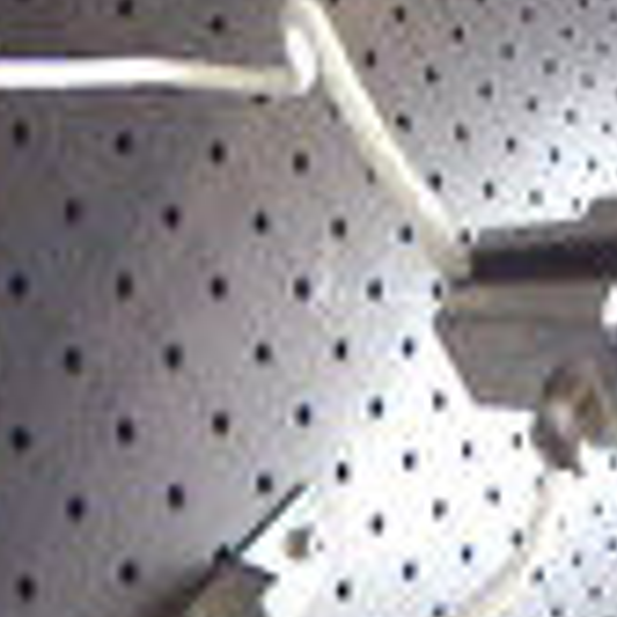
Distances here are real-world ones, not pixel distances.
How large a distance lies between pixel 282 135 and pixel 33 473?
0.411ft

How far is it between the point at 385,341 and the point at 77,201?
5.13 inches

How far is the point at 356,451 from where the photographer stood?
0.295m

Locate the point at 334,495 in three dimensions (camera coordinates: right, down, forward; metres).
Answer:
(0.010, 0.053, 0.288)

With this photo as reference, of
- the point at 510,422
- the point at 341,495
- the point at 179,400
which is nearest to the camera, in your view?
the point at 179,400

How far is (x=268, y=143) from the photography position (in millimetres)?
273

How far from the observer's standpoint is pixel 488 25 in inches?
13.62

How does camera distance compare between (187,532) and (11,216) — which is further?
(187,532)

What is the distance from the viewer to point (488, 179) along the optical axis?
1.126 ft

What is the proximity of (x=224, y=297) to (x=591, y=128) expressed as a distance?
23.6cm

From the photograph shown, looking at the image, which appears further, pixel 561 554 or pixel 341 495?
pixel 561 554

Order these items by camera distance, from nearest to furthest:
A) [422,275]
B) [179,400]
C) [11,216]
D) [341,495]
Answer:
[11,216] < [179,400] < [341,495] < [422,275]

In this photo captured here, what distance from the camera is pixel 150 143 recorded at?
24.6 centimetres

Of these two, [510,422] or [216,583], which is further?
[510,422]

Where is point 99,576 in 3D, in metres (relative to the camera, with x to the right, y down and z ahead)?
(-0.066, 0.064, 0.232)

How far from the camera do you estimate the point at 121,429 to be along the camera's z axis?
0.256 metres

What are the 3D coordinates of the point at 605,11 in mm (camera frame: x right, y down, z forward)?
(171, -129, 409)

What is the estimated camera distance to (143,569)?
0.241m

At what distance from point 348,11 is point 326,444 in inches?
4.99

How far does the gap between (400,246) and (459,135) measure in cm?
5.8

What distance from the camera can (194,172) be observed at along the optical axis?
256 millimetres

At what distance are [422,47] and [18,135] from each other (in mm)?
171

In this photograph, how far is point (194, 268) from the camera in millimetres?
255
